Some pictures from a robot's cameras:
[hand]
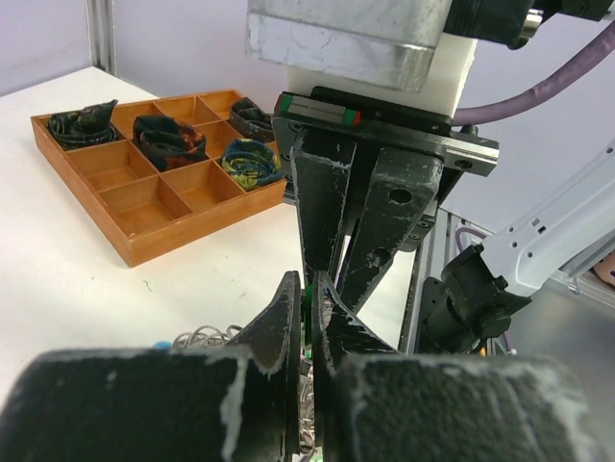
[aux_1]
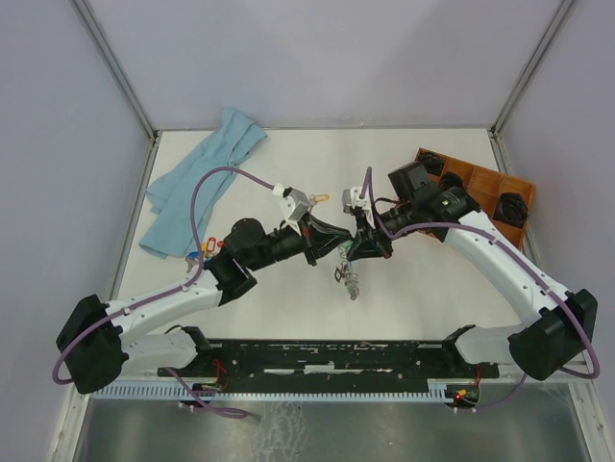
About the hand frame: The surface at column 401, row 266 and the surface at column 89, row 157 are 47.5 cm apart.
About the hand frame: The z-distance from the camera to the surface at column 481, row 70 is 57.8 cm.
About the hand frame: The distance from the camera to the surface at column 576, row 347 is 57.9 cm.
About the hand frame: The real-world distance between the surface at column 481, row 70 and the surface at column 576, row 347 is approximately 45.6 cm.
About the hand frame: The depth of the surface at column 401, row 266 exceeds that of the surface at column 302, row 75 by 45.6 cm.
